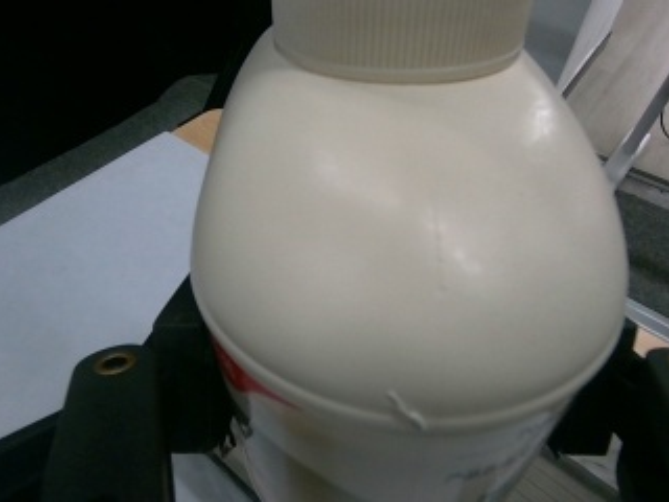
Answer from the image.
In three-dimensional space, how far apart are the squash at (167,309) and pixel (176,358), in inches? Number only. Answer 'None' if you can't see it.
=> None
